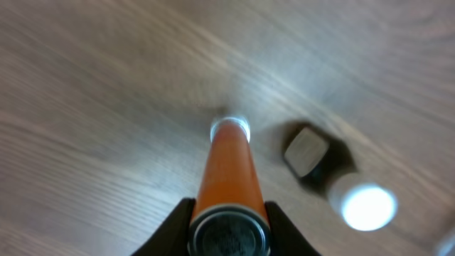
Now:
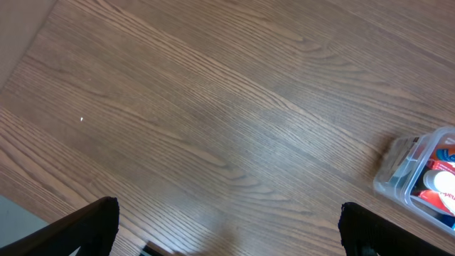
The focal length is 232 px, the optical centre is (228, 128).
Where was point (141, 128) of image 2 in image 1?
[76, 163]
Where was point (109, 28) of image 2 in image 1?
out of view
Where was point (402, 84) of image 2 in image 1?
out of view
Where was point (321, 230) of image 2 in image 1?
out of view
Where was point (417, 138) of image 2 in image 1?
out of view
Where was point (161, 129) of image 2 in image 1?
[114, 166]
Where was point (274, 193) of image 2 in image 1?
out of view
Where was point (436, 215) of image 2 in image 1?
out of view
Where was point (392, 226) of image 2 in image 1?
on the gripper
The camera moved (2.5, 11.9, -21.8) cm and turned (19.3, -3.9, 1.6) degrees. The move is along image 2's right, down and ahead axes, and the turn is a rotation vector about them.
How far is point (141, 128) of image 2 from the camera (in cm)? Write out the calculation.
In image 1: (76, 163)
Lens distortion: small
Corrected for the turn = (76, 163) rotated by (-19.3, 3.9, -1.6) degrees = (84, 252)
Disparity in y = 252 - 128 = 124 px
Pixels from centre = 252 - 128 = 124 px
Depth = (focal length · move down - pixels from centre · move ahead) / disparity = (232 · 11.9 - 124 · (-21.8)) / 124 = (2760.8 - (-2703.2)) / 124 = 5464 / 124 = 44.1 cm
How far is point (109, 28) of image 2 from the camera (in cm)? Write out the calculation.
In image 1: out of view, so can't triangulate
Depth ≈ 45.3 cm
